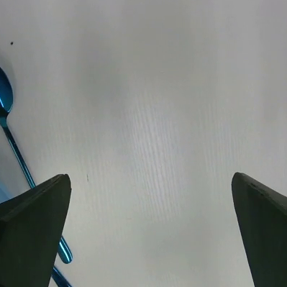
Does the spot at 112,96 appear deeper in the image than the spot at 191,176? no
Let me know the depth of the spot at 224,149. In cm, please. 34.8 cm
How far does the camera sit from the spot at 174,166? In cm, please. 32.4 cm
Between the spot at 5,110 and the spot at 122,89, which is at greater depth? the spot at 122,89
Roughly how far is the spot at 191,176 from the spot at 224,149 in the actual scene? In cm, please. 5.6 cm
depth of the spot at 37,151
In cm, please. 26.6 cm
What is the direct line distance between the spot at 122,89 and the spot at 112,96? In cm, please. 1.2 cm
